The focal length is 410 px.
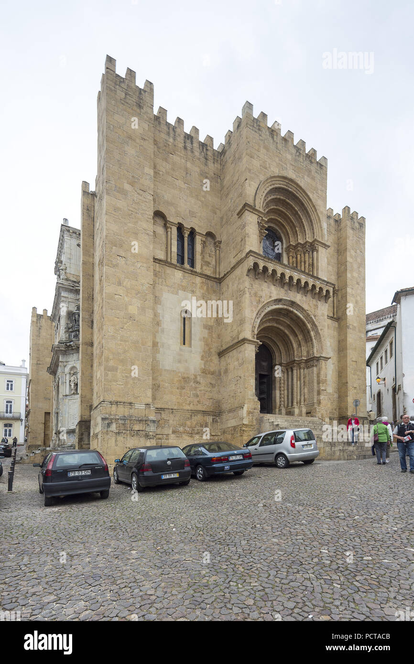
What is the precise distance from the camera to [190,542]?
19.6 ft

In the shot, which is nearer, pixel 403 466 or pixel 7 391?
pixel 403 466

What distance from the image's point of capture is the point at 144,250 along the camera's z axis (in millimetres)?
18234

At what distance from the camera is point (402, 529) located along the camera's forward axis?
20.5ft

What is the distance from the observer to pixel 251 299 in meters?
19.7

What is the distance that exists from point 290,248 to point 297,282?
3189mm

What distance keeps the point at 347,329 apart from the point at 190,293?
10296 millimetres

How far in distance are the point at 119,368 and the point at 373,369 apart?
3440 cm

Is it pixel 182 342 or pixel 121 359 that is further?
pixel 182 342

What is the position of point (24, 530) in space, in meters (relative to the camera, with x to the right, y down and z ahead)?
(-3.17, 3.46, 7.18)

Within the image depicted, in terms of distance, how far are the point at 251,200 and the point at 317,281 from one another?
566 centimetres

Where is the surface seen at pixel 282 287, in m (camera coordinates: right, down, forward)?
(3.84, -2.28, 21.03)

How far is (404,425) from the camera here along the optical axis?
1216 cm

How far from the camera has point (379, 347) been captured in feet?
127

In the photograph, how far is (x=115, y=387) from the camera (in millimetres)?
16328

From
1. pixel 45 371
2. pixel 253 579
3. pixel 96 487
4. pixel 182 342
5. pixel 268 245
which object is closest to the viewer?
pixel 253 579

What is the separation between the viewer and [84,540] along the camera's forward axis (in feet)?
20.8

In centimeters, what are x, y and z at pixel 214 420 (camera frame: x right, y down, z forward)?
(36, 434, 2031)

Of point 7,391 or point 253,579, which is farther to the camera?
point 7,391

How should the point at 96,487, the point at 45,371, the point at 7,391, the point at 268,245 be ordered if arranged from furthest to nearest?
the point at 7,391
the point at 45,371
the point at 268,245
the point at 96,487

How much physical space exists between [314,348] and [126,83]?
52.0ft

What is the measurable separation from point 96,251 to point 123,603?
695 inches

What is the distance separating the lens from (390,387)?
33.6 meters
